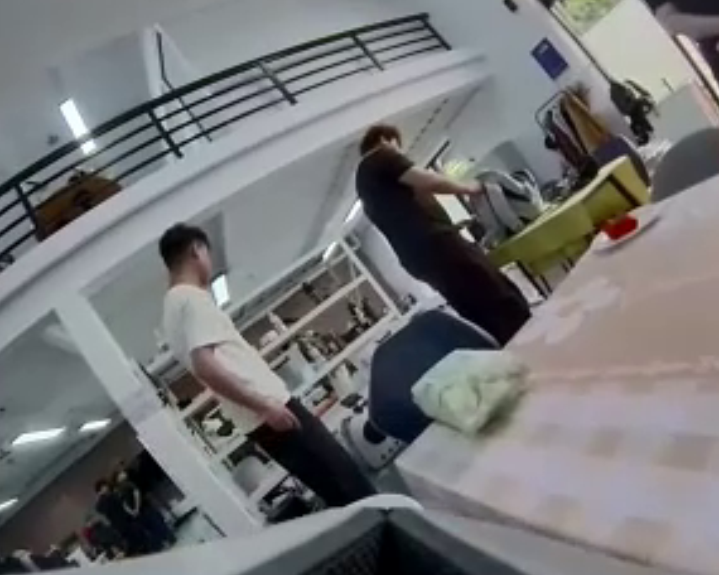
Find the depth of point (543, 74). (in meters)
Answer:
3.797 m
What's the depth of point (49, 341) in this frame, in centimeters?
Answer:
271.8 cm
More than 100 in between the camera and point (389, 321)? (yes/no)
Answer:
yes
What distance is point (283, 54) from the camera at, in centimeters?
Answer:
372.0 cm
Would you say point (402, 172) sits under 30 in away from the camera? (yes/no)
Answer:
no
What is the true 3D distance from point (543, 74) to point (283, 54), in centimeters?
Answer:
287.2 cm
